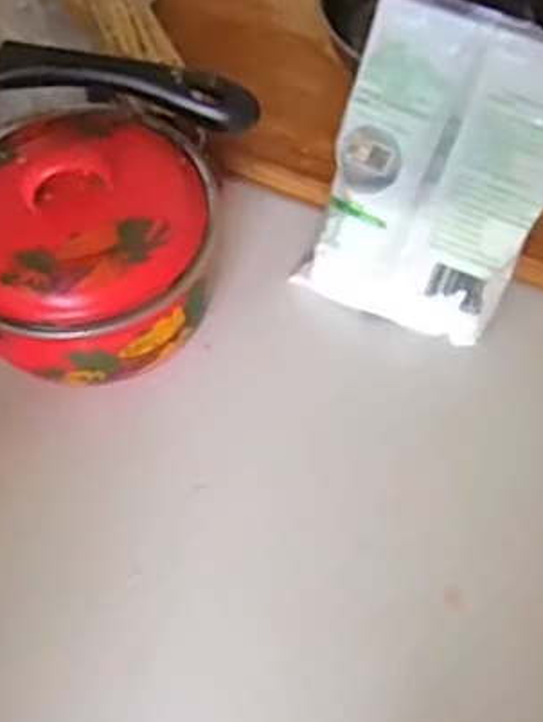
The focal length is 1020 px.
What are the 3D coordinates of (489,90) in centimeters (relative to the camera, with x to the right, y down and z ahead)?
(10.9, -13.4, 51.4)

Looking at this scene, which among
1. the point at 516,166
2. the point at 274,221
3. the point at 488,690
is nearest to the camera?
the point at 488,690

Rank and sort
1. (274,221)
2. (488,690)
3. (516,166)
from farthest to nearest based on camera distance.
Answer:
(274,221) → (516,166) → (488,690)

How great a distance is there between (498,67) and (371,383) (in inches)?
6.68

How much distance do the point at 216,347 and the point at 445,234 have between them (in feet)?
0.44

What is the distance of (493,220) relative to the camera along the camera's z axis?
20.20 inches

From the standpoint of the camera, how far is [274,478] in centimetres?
50.8

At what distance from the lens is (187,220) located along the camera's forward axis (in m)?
0.49

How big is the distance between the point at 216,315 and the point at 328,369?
72 millimetres

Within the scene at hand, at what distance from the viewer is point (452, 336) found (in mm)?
533

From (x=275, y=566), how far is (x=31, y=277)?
0.578 feet

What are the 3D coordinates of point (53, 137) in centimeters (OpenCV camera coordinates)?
(-10.5, -10.7, 50.1)

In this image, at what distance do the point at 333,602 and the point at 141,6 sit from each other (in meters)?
0.35

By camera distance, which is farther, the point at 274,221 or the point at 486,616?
the point at 274,221

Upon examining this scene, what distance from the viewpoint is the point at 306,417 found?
20.49 inches

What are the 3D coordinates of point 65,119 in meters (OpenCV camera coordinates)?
(-0.101, -0.118, 0.514)

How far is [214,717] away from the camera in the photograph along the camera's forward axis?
0.45 meters

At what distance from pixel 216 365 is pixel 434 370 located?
116mm

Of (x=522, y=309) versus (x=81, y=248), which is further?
(x=522, y=309)

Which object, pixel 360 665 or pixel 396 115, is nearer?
pixel 360 665

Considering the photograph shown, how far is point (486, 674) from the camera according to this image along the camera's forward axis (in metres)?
0.45

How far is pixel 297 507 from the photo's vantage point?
1.628 ft

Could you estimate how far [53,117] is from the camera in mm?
517
